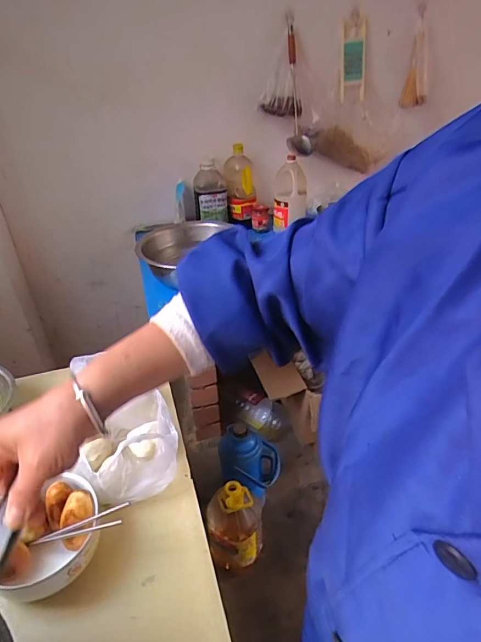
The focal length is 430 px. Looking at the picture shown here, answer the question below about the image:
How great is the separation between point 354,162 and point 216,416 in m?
1.10

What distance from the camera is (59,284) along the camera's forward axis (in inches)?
63.64

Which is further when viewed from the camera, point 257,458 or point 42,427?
point 257,458

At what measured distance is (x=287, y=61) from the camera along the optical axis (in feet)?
4.75

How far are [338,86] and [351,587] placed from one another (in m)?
1.62

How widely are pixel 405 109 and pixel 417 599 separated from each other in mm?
1742

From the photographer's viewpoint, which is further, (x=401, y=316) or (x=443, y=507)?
(x=401, y=316)

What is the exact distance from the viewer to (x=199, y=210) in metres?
1.58

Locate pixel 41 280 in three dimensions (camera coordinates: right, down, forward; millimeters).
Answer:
(-724, -147, 1565)

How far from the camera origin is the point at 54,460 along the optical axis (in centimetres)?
35.1

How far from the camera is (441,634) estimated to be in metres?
0.21

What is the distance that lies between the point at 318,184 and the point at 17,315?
3.979 feet

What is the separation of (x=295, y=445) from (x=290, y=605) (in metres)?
0.59

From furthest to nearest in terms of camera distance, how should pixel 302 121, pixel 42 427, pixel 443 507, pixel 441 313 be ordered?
pixel 302 121
pixel 42 427
pixel 441 313
pixel 443 507

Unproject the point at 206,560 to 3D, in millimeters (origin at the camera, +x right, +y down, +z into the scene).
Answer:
(-52, 365, 656)

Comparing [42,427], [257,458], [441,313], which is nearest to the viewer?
[441,313]

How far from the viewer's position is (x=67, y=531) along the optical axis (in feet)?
2.07

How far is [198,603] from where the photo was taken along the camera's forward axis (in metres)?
0.61

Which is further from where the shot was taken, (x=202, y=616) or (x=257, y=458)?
(x=257, y=458)

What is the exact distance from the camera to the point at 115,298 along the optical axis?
5.743 feet

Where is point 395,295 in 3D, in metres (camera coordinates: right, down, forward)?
(0.099, -0.016, 0.275)

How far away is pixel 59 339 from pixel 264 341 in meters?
1.49

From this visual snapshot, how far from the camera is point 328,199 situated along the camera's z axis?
5.582 ft
